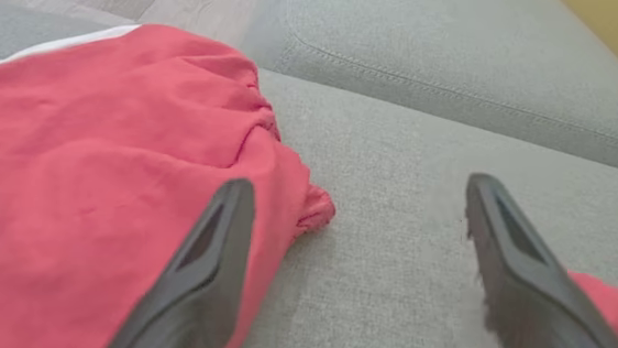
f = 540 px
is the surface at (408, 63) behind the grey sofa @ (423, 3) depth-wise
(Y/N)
N

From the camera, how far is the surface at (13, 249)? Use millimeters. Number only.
178

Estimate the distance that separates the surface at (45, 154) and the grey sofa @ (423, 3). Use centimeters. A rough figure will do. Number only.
53

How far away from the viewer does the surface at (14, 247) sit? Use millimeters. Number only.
179

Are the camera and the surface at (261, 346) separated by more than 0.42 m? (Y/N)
N

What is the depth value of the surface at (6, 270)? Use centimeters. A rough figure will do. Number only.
17

